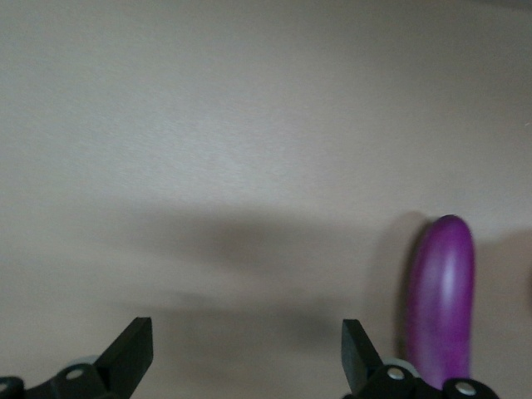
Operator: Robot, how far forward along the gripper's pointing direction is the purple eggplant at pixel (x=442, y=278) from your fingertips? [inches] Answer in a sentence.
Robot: The purple eggplant at pixel (x=442, y=278) lies ahead of the gripper tips, along the gripper axis, by 1.4in.
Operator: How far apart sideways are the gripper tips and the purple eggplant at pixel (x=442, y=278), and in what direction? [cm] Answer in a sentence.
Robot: The left/right displacement of the purple eggplant at pixel (x=442, y=278) relative to the tool tip is 11.8cm to the right.
